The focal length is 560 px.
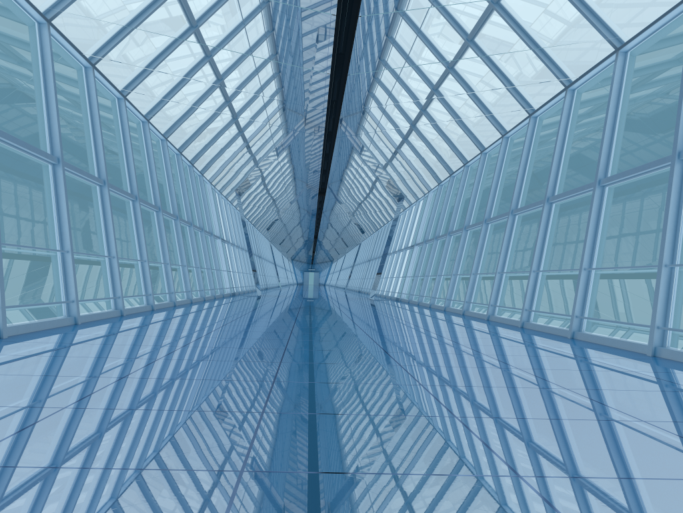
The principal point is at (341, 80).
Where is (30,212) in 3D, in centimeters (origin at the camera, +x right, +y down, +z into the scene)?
(-1622, 686, 2944)

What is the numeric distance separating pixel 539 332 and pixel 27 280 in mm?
26651

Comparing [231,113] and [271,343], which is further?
[231,113]

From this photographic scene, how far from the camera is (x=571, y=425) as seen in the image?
2.85m

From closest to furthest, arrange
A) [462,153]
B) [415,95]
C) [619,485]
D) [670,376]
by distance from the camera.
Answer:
[619,485] < [670,376] < [415,95] < [462,153]

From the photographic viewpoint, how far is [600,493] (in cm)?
191

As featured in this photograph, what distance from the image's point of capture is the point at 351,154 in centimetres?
1412

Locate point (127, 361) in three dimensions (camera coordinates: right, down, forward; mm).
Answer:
(-1717, 2252, 4536)

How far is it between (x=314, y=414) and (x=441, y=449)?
80cm

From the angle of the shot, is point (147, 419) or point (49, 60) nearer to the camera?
point (147, 419)

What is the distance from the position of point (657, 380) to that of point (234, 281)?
69.1 ft

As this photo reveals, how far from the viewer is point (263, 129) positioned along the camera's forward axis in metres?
12.8

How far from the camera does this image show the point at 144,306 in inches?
432

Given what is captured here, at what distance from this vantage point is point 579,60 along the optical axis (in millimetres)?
9719

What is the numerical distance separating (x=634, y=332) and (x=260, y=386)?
111 feet

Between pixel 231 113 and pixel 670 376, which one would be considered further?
pixel 231 113

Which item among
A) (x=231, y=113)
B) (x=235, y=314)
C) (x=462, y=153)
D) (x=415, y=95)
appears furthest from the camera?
(x=462, y=153)

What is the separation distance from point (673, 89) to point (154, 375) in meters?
45.0

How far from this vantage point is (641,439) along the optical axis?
2639mm

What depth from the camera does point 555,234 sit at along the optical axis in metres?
29.6

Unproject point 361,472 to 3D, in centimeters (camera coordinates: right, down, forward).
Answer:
(7, 142, 205)

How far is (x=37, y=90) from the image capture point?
116ft

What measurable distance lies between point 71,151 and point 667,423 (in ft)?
106
